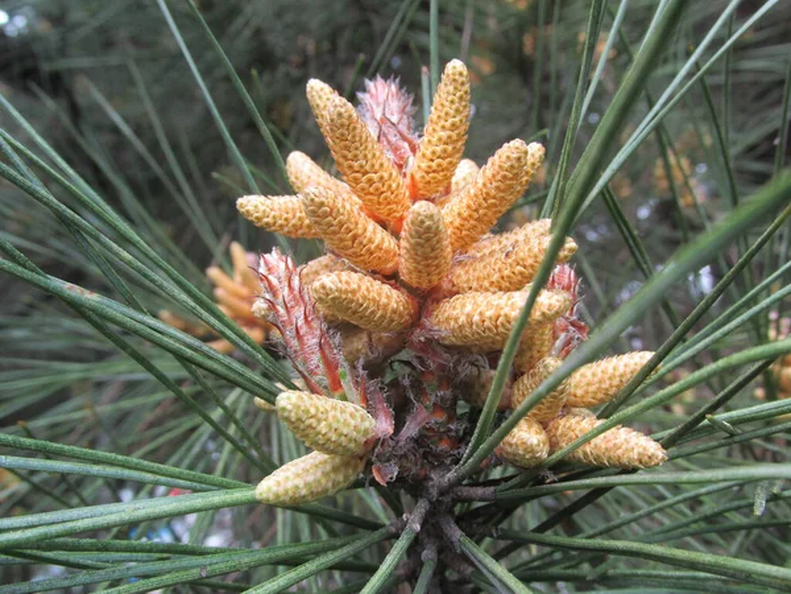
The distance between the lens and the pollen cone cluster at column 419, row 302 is 0.173 meters.
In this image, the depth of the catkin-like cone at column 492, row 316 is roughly 0.153 meters.
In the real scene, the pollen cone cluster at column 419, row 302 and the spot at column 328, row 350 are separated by 0.019 meters, point to point.
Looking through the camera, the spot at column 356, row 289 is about 0.155 meters away.
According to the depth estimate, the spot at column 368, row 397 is 0.167 meters from the camera.
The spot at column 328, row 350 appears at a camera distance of 0.164 meters.
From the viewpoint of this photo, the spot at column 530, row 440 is 0.157 meters away.
